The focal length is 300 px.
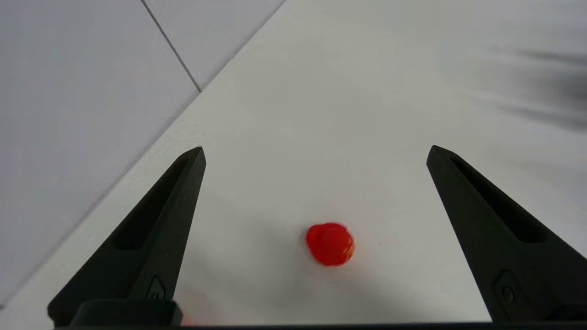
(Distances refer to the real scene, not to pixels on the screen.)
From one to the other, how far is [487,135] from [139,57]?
473 mm

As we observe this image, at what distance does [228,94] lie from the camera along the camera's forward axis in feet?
1.651

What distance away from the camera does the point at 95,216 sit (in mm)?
422

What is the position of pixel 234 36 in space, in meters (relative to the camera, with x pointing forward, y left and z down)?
(0.552, 0.120, -0.249)

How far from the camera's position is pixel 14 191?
350 mm

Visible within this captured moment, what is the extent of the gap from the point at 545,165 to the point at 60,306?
0.409m

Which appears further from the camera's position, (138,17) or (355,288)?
(138,17)

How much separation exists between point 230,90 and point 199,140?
11.0 cm

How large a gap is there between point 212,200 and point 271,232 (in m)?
0.099

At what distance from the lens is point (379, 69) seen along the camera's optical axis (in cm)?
45.4

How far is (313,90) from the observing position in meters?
0.462

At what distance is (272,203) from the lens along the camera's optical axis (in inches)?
14.52

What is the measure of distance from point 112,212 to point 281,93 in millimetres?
306

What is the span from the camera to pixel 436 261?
0.290 m

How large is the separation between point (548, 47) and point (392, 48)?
0.208 m

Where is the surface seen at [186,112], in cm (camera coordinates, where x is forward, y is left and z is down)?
(50.4, 19.0, -9.7)

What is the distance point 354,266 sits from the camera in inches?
12.03

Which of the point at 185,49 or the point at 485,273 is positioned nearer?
the point at 485,273

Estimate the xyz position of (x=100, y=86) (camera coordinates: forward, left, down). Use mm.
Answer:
(389, 262, -110)

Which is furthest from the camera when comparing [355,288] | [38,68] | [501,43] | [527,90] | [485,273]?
[501,43]

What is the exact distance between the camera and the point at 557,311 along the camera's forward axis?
6.3cm

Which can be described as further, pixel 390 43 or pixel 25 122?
pixel 390 43

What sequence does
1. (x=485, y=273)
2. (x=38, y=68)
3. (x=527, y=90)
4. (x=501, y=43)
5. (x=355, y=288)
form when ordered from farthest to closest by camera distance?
1. (x=501, y=43)
2. (x=527, y=90)
3. (x=38, y=68)
4. (x=355, y=288)
5. (x=485, y=273)
